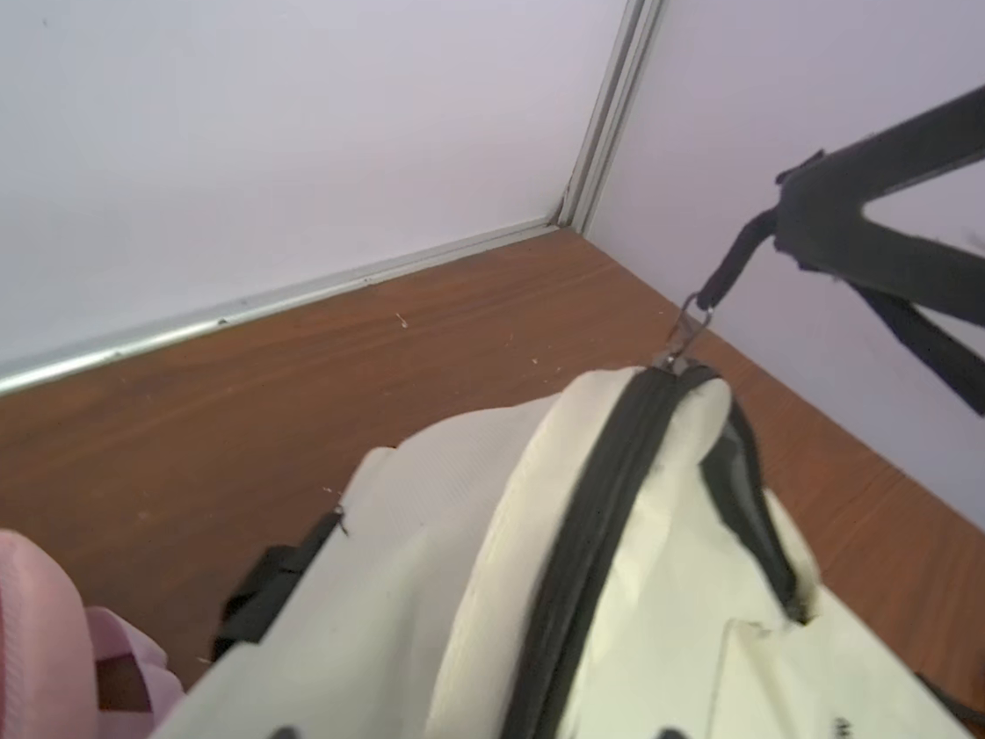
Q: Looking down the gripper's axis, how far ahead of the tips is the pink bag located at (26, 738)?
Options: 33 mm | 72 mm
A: 72 mm
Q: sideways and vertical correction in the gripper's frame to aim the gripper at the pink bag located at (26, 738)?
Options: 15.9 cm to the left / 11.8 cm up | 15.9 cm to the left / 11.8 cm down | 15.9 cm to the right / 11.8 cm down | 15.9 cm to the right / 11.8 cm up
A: 15.9 cm to the left / 11.8 cm down
